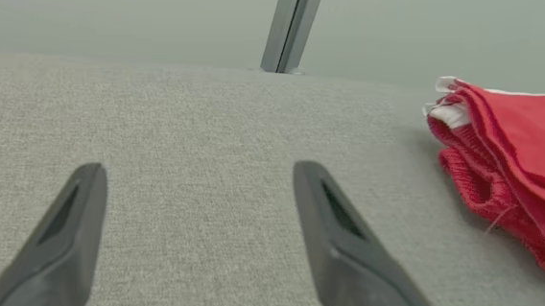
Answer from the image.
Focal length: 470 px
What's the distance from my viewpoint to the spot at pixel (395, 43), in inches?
approx. 30.4 in
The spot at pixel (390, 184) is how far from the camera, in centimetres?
approx. 28.5 cm
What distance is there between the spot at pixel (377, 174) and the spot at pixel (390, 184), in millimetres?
approx. 10 mm
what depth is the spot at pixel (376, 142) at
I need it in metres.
approx. 0.326 m
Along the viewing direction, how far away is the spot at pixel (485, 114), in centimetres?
approx. 27.8 cm
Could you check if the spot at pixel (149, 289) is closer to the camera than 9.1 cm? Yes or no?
no
